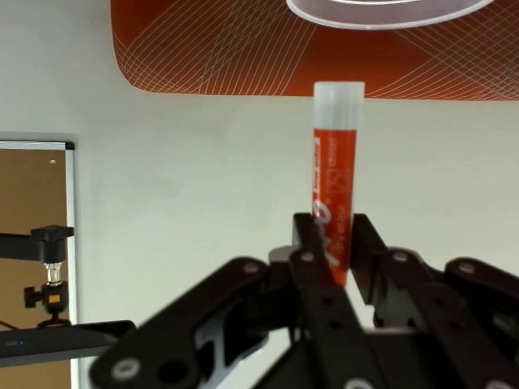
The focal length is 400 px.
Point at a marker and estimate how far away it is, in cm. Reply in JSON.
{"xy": [335, 168], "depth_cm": 14.7}
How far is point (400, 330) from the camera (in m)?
0.097
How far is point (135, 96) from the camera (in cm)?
101.8
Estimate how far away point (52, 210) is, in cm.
106.3
